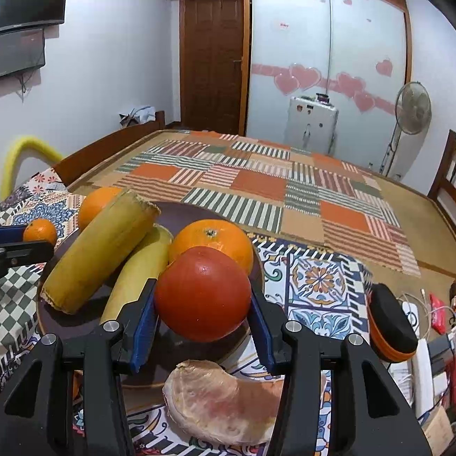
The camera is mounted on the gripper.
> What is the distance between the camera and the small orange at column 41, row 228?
5.7in
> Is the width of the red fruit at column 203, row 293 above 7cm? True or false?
false
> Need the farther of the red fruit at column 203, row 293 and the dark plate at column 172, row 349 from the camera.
the dark plate
